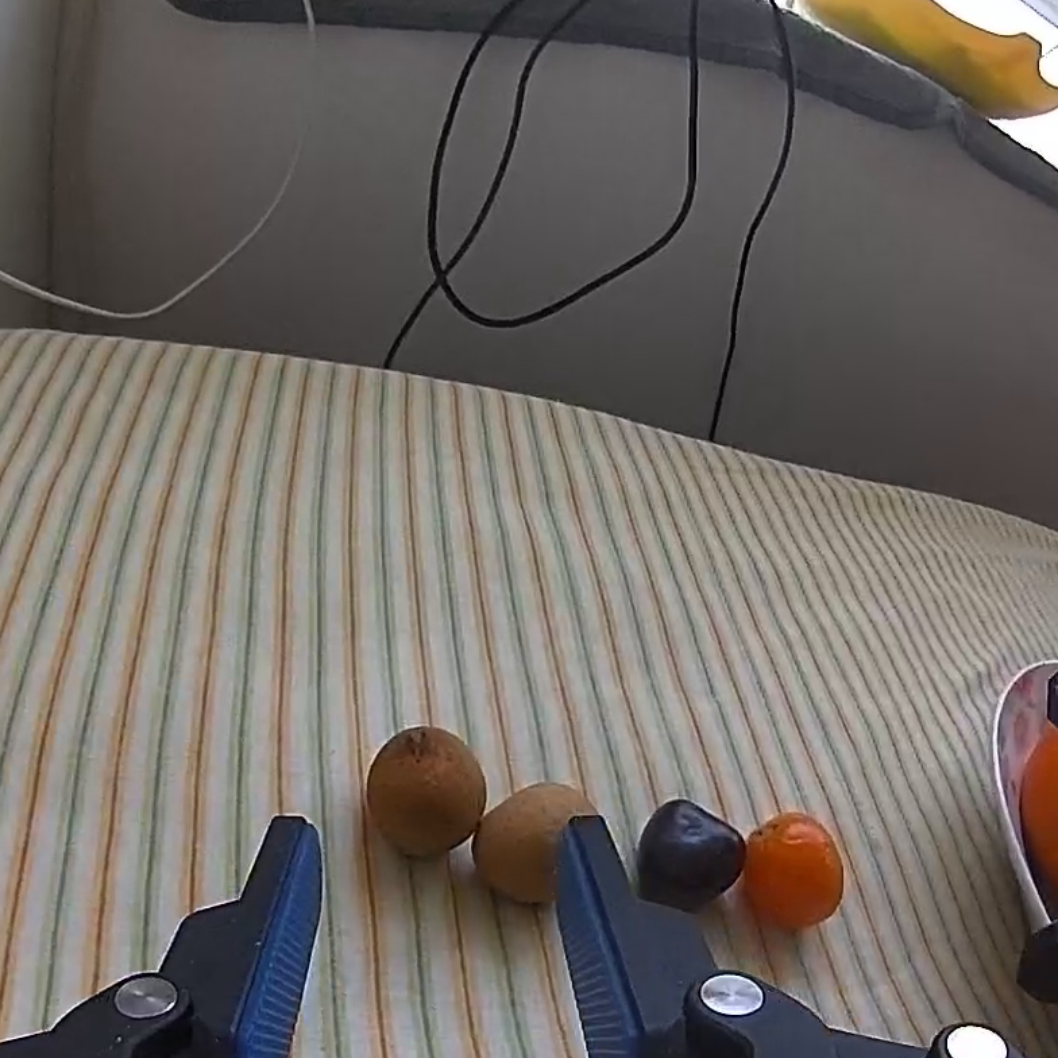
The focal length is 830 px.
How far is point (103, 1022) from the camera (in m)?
0.07
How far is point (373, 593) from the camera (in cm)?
22.5
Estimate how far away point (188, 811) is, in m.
0.17
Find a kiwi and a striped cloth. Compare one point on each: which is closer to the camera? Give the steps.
Kiwi: pixel (421, 786), depth ≈ 16.4 cm
Striped cloth: pixel (105, 602), depth ≈ 20.1 cm
Compare the depths: 16.4 < 20.1
Closer to the camera: kiwi
